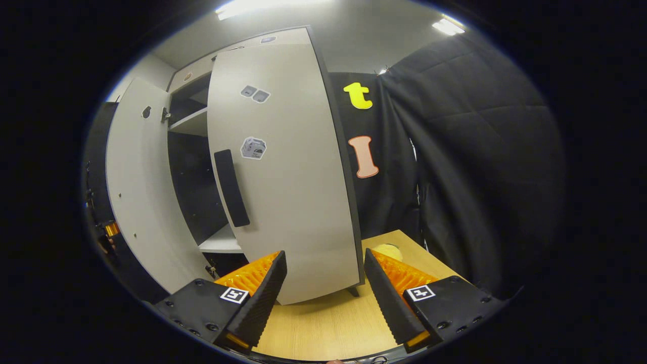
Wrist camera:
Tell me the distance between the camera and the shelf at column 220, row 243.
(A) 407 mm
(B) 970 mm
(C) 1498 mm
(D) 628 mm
A
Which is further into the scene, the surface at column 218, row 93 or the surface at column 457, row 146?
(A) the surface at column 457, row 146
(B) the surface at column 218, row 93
A
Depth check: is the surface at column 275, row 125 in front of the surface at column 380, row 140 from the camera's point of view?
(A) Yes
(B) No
A
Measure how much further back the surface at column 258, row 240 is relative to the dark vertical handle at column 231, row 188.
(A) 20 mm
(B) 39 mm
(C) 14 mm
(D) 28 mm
B
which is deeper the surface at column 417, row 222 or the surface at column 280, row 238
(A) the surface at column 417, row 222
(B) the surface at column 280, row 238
A
